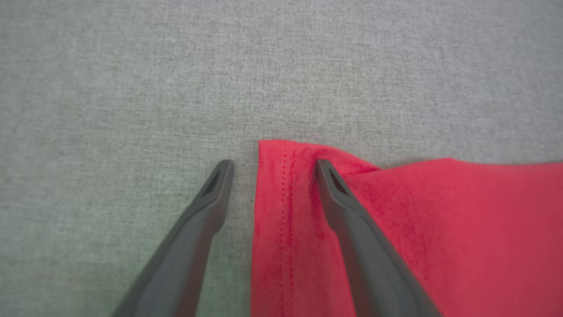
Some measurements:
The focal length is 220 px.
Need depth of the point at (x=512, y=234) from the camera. 10.4 centimetres
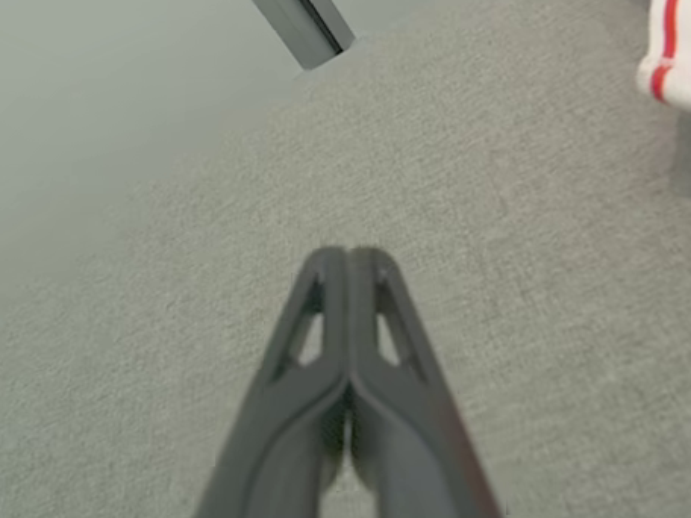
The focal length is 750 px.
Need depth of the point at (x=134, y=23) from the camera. 72.2 centimetres
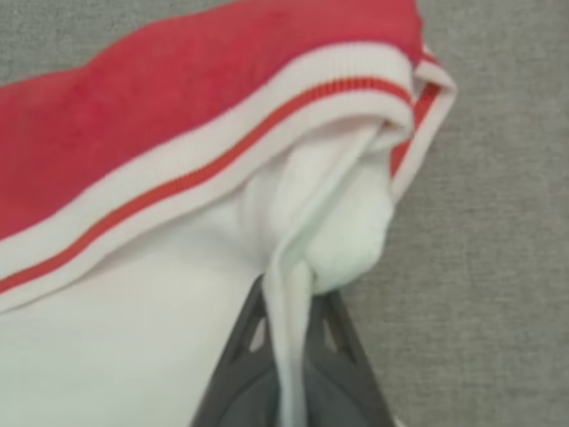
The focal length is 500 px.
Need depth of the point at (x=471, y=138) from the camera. 14.4 centimetres
